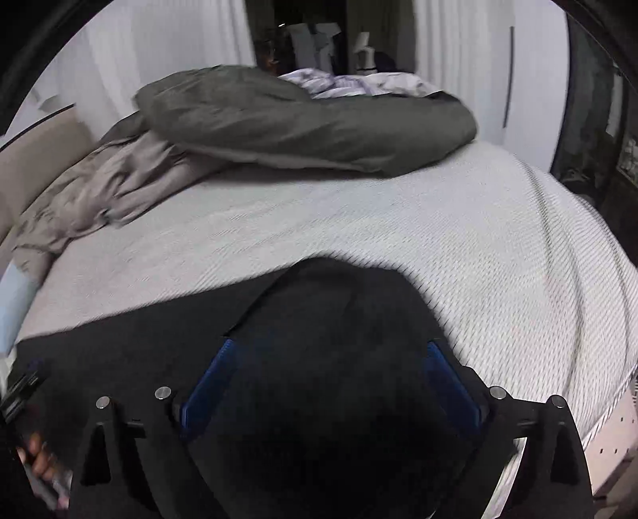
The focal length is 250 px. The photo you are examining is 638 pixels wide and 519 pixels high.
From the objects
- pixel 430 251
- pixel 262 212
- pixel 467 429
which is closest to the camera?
pixel 467 429

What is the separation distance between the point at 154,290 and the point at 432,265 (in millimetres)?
402

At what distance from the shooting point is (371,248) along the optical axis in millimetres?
313

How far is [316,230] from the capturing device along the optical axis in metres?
0.354

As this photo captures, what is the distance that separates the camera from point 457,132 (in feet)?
1.507

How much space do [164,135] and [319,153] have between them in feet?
1.191

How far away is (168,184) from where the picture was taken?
493mm

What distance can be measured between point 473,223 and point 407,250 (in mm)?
133

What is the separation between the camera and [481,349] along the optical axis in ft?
0.645

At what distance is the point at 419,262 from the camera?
28.6cm

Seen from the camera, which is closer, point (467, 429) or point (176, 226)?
point (467, 429)

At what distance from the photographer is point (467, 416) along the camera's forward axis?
0.065 m

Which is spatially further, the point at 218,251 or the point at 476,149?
the point at 476,149

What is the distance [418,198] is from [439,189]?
6.0 cm

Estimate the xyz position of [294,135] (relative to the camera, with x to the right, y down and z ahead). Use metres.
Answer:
(-0.052, -0.226, 0.353)

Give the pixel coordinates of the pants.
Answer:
(330, 311)

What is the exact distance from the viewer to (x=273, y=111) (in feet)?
1.159

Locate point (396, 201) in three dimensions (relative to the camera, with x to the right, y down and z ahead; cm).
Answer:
(11.5, -12.0, 38.1)
